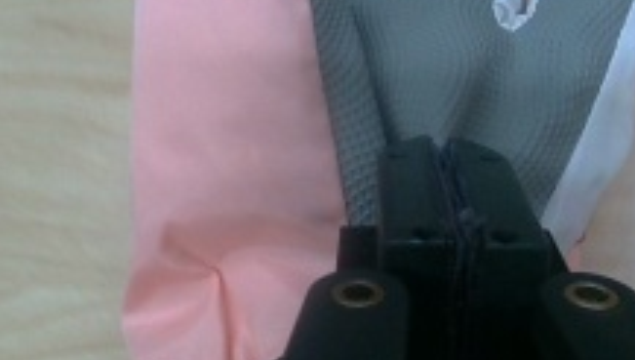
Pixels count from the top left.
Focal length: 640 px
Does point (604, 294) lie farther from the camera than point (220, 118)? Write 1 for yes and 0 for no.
0
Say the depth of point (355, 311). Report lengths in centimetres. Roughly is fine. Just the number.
7
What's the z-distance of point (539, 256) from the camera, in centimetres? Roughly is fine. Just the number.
7
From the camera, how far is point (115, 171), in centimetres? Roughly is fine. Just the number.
19
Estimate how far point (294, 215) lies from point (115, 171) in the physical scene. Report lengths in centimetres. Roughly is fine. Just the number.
9
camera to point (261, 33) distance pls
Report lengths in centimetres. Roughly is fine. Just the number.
12
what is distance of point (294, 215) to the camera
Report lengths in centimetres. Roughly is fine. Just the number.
12
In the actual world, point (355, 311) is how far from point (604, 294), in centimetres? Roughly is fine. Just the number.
3
